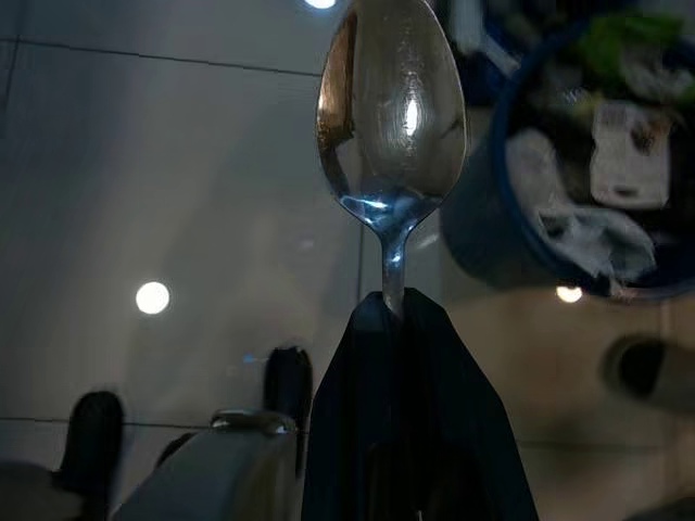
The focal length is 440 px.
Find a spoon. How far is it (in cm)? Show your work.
Position in the image: (392, 113)
Endpoints: (321, 159), (463, 159)
Apparent span = 463 - 321 = 142 px
Actual span ~ 4.0 cm
Distance = focal length * actual span / apparent span = 440 * 4.0 / 142 = 12.4 cm
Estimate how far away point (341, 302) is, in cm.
68.5
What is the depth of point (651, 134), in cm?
45.5
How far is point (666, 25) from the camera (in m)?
0.427
